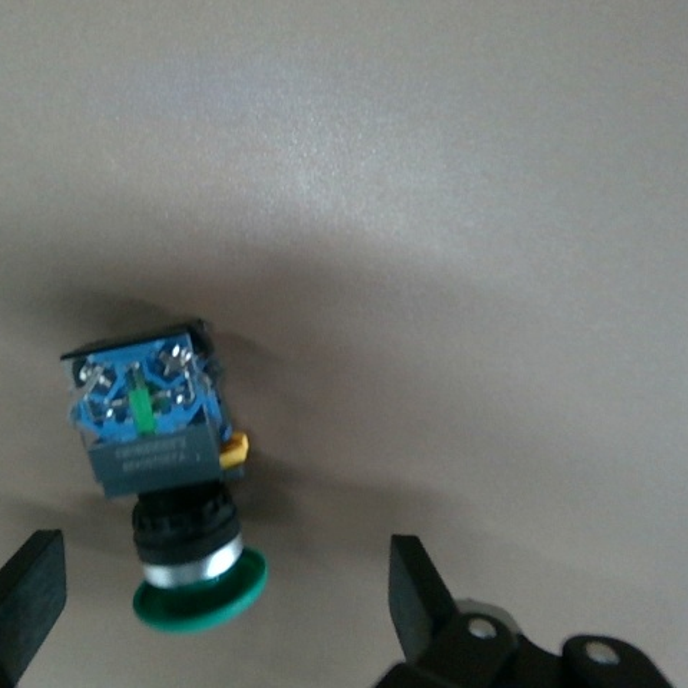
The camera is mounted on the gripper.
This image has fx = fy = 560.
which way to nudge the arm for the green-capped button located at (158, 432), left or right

left

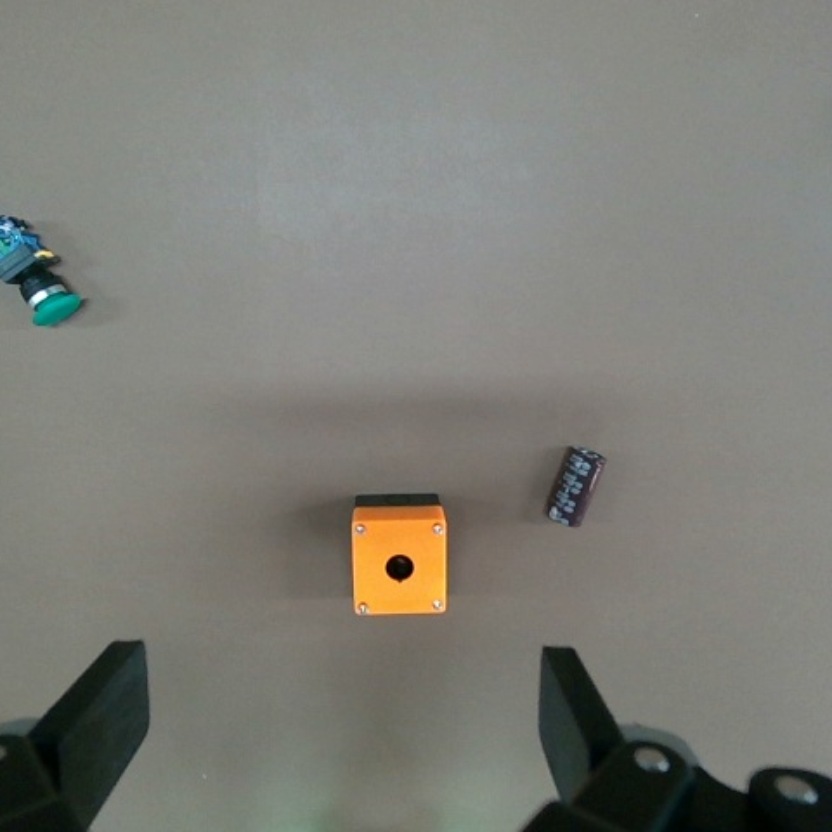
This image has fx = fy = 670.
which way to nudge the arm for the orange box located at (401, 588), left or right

right

